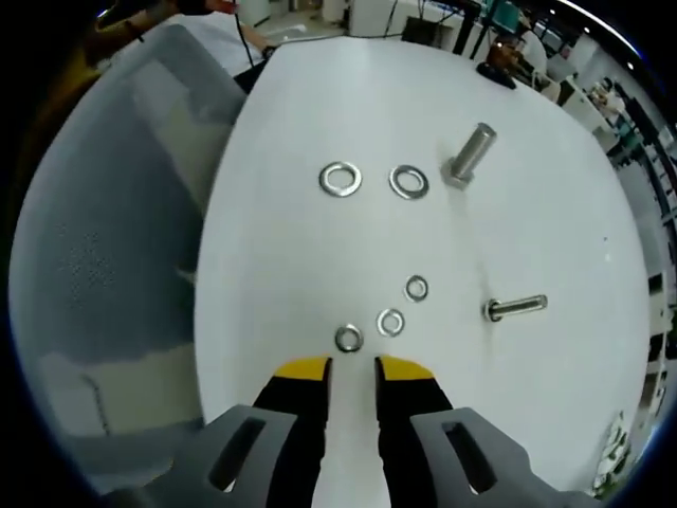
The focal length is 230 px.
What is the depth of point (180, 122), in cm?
15.0
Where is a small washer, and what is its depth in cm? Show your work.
Position in the image: (332, 189)
Edge pixels: (319, 179), (361, 179)
Size in pixels = 361 - 319 = 42 px
Actual size ≈ 3.4 cm
Depth = focal length · actual size / size in pixels = 230 · 3.4 / 42 = 18.6 cm
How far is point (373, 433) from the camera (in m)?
0.122
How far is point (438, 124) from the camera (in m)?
0.208
